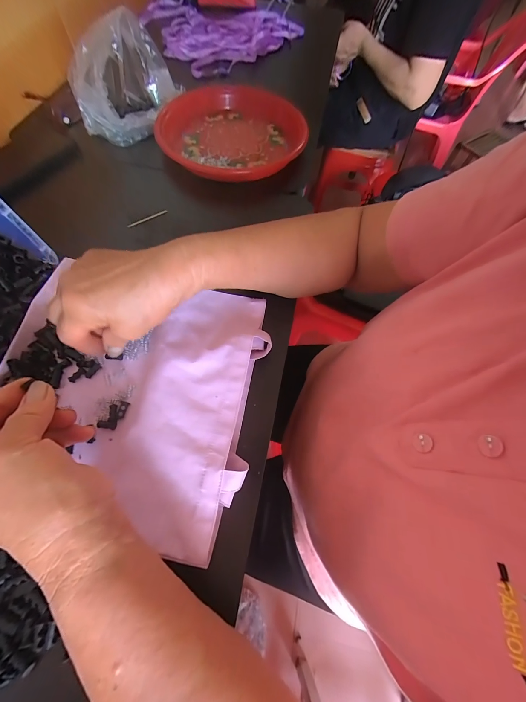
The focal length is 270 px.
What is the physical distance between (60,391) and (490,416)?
35.3 cm

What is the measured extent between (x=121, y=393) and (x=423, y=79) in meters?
1.05

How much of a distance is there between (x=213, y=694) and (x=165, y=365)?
22.3 centimetres

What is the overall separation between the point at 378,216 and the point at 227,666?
14.72 inches

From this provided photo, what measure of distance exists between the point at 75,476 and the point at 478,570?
23.5cm

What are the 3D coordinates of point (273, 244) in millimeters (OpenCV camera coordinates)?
(10, -100, 256)

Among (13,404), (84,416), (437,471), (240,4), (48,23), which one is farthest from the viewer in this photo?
(240,4)

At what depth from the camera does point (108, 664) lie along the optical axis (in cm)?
14.1

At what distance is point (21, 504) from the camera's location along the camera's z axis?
0.481ft

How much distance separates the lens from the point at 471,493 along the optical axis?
162 millimetres

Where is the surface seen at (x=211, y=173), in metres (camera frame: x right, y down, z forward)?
(-0.075, -0.258, 0.399)

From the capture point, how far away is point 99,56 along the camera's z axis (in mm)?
386

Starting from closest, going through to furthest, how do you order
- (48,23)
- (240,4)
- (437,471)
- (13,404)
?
(437,471), (13,404), (48,23), (240,4)

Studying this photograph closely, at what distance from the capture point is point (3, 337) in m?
0.27

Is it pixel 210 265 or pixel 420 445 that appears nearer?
pixel 420 445

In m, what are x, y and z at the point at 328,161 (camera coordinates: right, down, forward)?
(0.249, -0.715, 1.036)

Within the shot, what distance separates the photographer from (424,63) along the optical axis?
27.60 inches

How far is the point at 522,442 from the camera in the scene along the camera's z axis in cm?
14.9

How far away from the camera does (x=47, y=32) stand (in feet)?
1.57

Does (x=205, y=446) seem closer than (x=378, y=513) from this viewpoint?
No

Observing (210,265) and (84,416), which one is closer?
(210,265)

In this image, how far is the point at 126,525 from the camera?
0.18 meters

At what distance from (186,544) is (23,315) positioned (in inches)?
10.89
